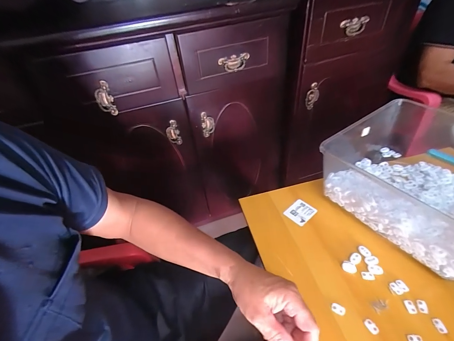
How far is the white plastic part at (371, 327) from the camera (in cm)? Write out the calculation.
Edge pixels: (366, 319), (377, 334)
Actual span ~ 2.9 cm
Span in pixels = sqrt((377 - 366)**2 + (334 - 319)**2) = 19 px
Focal length ~ 240 px
Distance from the camera = focal length * actual span / span in pixels = 240 * 2.9 / 19 = 36.6 cm
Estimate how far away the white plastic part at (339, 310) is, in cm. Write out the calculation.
Edge pixels: (331, 305), (345, 313)
Actual span ~ 2.6 cm
Span in pixels = sqrt((345 - 331)**2 + (313 - 305)**2) = 16 px
Distance from the camera = focal length * actual span / span in pixels = 240 * 2.6 / 16 = 39.0 cm
